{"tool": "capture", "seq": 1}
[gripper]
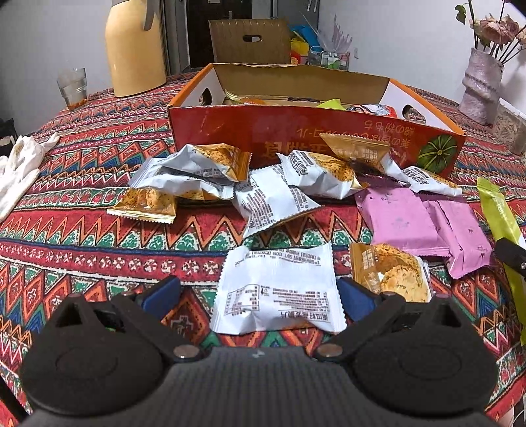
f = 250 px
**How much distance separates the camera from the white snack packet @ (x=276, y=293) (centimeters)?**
Roughly 13.3 centimeters.

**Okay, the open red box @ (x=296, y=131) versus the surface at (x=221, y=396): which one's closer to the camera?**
The surface at (x=221, y=396).

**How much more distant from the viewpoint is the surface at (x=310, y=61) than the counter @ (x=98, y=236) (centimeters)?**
Roughly 168.8 centimeters.

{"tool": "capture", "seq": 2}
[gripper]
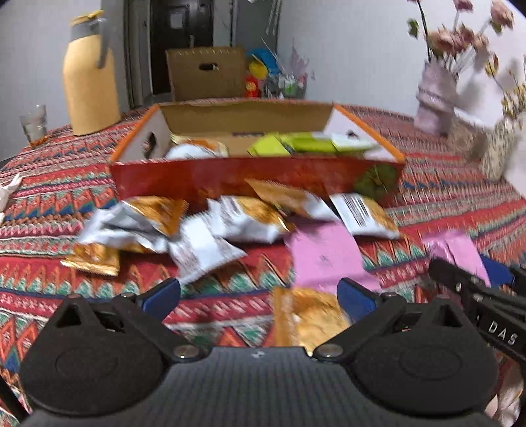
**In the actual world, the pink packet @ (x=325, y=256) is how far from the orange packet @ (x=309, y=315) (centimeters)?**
Roughly 6.0 centimeters.

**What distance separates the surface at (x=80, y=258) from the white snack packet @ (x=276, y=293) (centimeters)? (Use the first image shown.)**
Roughly 16.2 centimeters.

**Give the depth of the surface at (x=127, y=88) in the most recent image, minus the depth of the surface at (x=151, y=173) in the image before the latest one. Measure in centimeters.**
261.1 centimeters.

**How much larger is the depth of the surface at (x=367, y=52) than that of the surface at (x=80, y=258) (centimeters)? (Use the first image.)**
Roughly 119.0 centimeters.

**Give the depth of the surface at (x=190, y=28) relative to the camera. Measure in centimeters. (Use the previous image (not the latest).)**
Roughly 339.9 centimeters.

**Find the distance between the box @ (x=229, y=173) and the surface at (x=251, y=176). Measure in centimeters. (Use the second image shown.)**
Roughly 2.1 centimeters.

